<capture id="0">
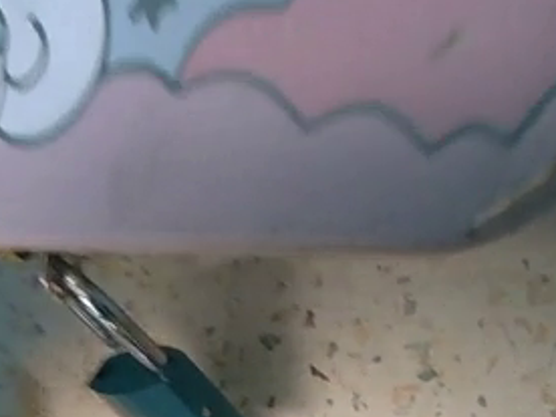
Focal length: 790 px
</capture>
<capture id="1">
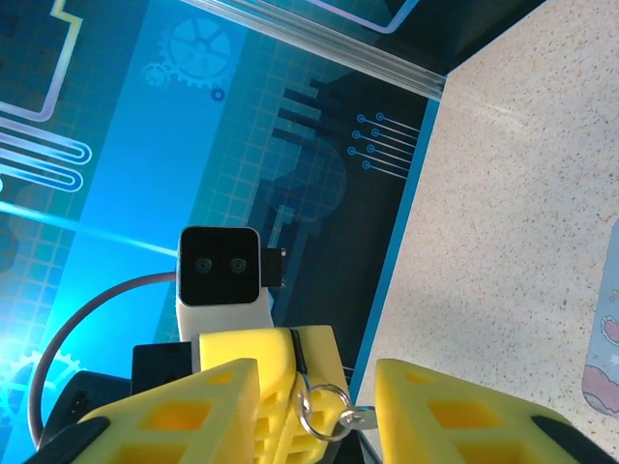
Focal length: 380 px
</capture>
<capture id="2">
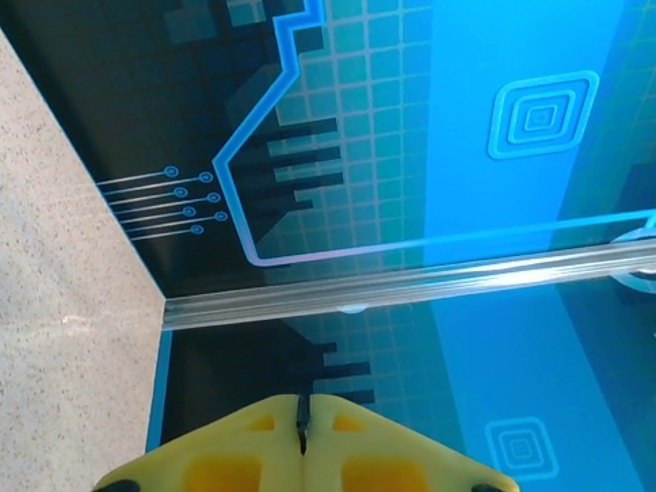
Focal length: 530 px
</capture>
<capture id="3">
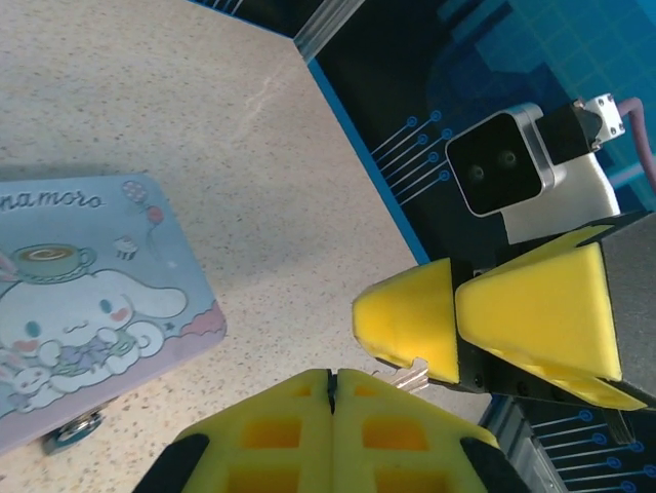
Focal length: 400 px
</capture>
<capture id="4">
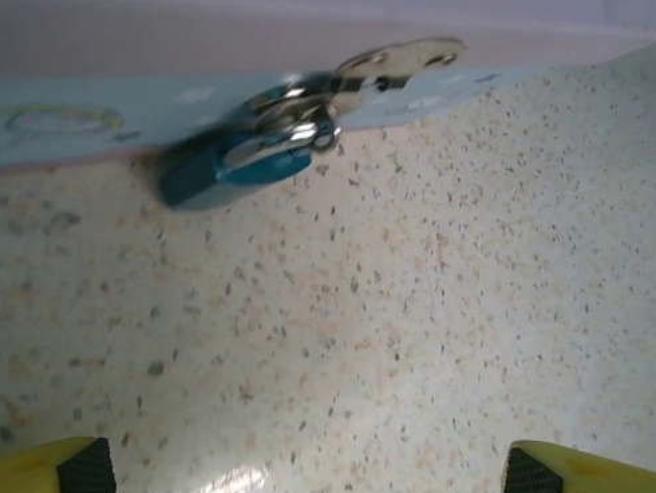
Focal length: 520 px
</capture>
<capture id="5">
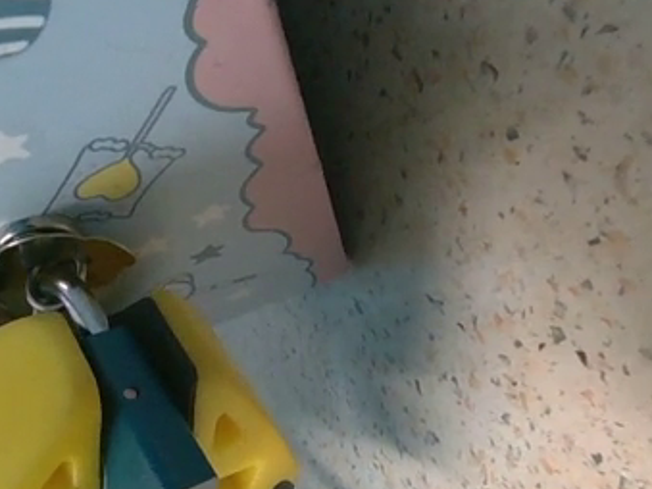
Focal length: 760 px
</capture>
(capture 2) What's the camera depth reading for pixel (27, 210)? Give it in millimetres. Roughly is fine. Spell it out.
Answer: four hundred sixty-nine millimetres
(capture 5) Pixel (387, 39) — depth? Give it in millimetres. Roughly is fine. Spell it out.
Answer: one hundred forty-seven millimetres
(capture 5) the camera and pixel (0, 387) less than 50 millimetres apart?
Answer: no
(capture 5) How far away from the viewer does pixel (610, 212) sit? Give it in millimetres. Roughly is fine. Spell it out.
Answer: one hundred three millimetres
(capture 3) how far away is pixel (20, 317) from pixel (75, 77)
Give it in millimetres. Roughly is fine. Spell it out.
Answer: two hundred seventy-four millimetres
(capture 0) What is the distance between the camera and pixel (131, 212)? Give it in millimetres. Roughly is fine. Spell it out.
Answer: seventy-three millimetres
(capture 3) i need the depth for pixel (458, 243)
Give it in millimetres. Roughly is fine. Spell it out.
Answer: six hundred seventy-seven millimetres
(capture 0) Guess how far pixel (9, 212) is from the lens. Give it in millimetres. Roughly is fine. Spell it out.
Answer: eighty-two millimetres
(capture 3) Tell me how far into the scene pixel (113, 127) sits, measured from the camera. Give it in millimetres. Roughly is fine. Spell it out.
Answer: three hundred sixty-nine millimetres
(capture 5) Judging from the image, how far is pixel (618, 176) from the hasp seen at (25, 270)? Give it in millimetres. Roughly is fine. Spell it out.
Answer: eighty-nine millimetres
